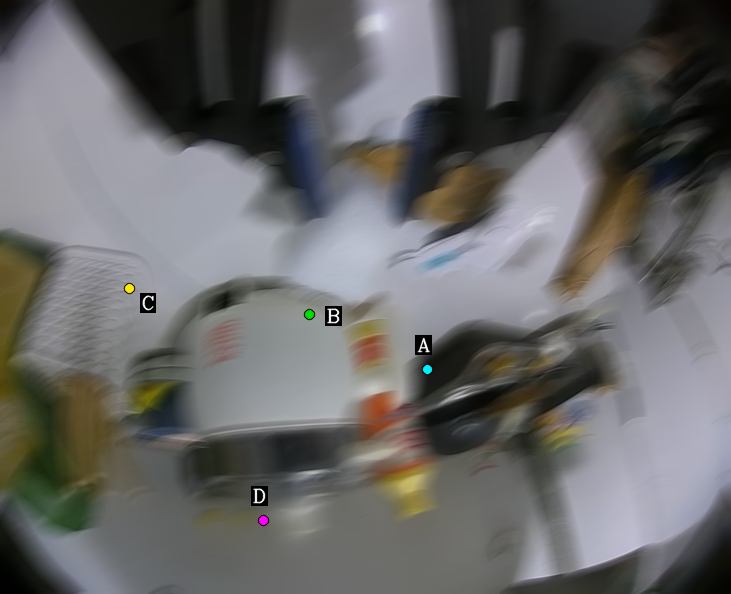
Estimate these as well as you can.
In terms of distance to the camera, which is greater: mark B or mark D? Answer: mark D
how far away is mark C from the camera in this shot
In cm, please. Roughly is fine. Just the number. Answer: 18
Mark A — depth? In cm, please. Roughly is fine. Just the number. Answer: 49
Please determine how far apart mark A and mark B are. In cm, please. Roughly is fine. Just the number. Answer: 33
